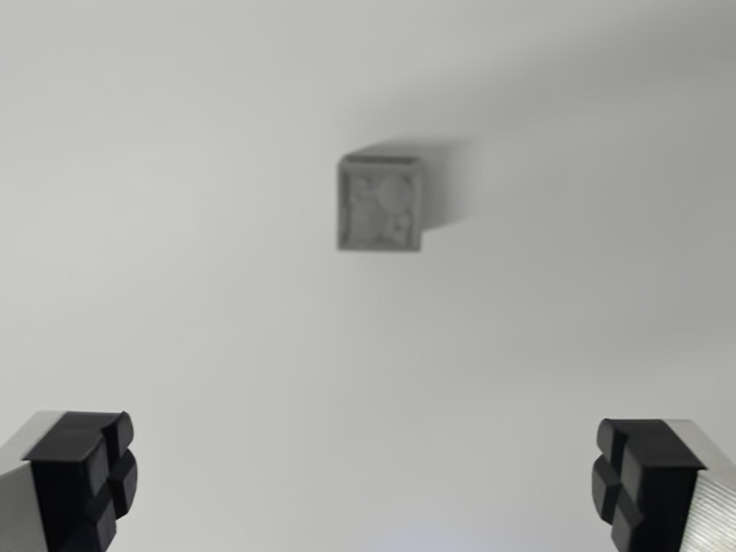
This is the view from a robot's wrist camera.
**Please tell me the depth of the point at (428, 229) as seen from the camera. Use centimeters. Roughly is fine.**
Around 41 cm.

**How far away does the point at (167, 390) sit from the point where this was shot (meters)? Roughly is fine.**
Around 0.45 m.

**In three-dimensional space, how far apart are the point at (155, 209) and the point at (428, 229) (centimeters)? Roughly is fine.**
Around 19 cm.

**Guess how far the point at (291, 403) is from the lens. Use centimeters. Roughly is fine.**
Around 45 cm.

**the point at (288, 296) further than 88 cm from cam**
No.

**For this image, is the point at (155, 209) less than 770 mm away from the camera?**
Yes.

